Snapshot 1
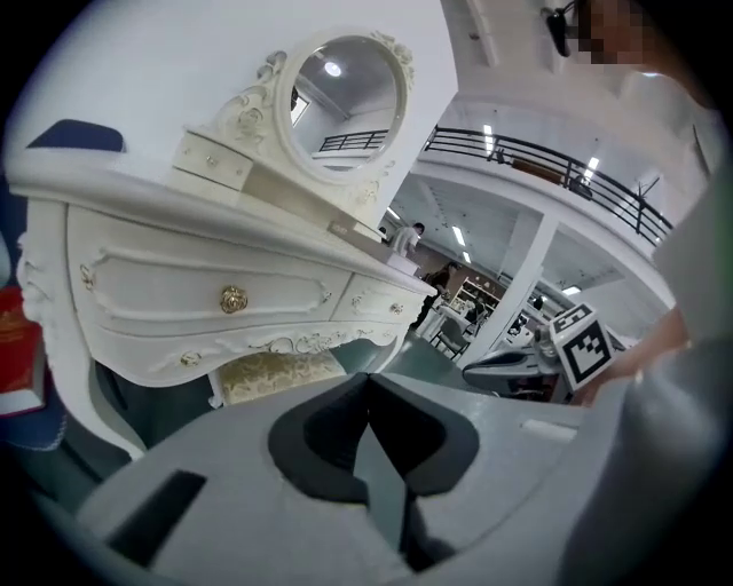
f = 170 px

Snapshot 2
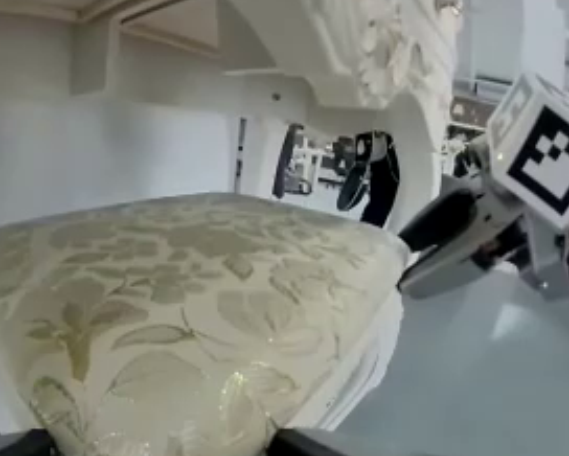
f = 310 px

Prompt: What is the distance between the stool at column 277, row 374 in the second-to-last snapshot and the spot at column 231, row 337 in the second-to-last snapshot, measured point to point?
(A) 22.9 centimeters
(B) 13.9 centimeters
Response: (A)

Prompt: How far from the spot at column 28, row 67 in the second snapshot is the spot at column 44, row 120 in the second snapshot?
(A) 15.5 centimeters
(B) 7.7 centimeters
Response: (B)

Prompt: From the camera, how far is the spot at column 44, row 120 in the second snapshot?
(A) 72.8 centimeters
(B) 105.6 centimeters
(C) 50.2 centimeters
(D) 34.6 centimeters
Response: (D)

